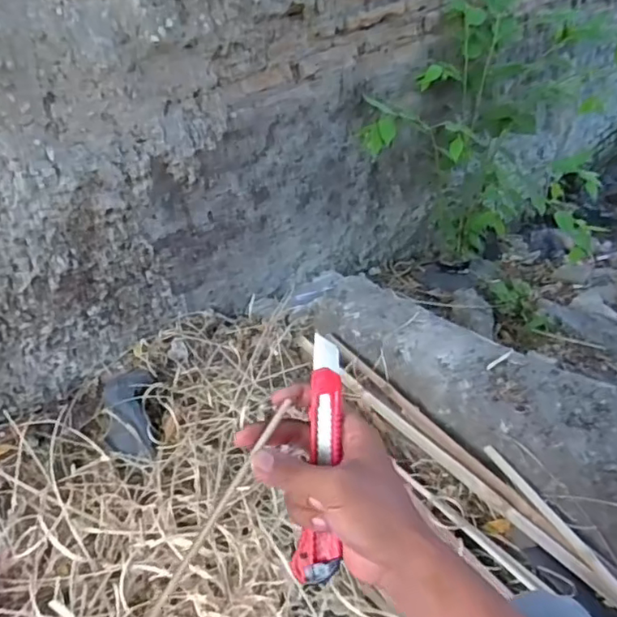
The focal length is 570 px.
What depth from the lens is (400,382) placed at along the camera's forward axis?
44.62 inches

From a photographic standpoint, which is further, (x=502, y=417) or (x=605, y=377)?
(x=605, y=377)

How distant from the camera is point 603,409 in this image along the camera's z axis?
984 mm

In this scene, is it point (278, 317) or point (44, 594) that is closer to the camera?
point (44, 594)

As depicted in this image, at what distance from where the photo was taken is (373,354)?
3.879ft

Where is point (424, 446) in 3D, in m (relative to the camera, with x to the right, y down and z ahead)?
(0.211, 0.250, 1.036)

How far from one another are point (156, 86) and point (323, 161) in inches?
19.55

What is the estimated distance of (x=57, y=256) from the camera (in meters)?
1.05

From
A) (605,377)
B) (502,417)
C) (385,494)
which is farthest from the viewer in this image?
(605,377)

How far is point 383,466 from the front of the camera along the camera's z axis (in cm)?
39.2

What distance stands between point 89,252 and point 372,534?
2.938ft

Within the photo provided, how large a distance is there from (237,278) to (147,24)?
596 millimetres

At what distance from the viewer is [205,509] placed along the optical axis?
99.8 centimetres

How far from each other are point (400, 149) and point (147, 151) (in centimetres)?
83.7

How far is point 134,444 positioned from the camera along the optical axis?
1077 mm

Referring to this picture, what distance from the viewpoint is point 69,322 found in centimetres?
112.6

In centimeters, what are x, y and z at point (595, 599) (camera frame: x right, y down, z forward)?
(41.5, 42.0, 82.3)

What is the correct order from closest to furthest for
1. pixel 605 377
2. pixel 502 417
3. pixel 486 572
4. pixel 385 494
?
pixel 385 494, pixel 486 572, pixel 502 417, pixel 605 377

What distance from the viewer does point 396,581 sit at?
0.37m

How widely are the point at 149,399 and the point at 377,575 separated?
0.80m

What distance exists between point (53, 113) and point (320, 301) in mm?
656

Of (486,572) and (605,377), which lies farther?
(605,377)

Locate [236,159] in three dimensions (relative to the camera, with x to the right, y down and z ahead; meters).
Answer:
(-0.158, -0.328, 1.241)
